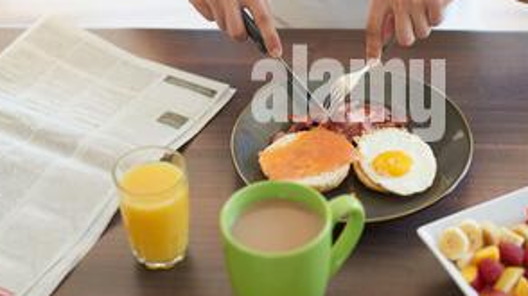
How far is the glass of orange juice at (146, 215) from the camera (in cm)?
80.4
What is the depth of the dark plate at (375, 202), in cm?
93.1
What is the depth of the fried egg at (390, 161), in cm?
92.0
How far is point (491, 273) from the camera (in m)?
0.759
